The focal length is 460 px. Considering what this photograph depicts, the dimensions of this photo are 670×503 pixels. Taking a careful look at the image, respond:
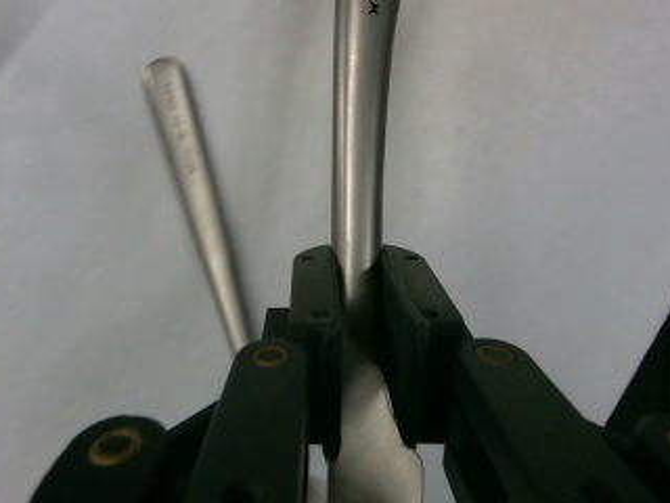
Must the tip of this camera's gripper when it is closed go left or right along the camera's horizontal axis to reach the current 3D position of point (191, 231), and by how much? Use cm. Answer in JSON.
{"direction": "left", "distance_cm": 4.9}

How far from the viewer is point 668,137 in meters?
0.155

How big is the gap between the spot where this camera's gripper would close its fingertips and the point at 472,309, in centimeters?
4.9

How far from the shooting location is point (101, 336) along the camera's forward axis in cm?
13.2

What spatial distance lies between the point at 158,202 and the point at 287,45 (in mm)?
64

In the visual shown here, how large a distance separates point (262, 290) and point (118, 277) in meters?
0.044

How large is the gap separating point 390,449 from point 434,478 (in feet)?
0.179

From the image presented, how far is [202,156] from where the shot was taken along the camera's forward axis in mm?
137

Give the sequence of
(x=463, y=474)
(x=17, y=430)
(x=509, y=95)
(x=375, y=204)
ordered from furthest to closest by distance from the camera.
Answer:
(x=509, y=95) → (x=17, y=430) → (x=375, y=204) → (x=463, y=474)

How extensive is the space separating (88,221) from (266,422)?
0.108 m

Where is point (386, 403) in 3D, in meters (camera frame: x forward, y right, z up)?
(0.085, 0.009, -0.028)

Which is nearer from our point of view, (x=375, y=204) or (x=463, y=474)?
(x=463, y=474)

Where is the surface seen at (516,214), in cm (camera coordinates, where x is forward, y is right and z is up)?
(14.8, 5.8, 1.2)

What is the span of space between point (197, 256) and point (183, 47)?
6.6 cm

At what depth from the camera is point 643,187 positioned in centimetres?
15.3

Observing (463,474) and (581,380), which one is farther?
(581,380)

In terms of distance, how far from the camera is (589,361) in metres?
0.147

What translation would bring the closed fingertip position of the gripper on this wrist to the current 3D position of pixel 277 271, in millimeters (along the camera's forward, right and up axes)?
(25, -23, 1)

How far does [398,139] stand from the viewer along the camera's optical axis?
0.145 m

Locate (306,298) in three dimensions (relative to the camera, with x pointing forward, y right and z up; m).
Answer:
(0.079, -0.005, -0.008)

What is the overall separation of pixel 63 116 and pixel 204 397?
3.78 inches

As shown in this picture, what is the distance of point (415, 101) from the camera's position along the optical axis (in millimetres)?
147

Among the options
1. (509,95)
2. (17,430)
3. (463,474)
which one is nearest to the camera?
(463,474)

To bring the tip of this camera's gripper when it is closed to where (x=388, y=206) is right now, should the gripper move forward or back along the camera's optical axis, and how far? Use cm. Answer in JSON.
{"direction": "forward", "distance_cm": 3.0}

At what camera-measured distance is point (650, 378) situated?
0.152 metres

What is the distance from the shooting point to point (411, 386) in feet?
0.241

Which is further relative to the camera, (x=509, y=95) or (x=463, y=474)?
(x=509, y=95)
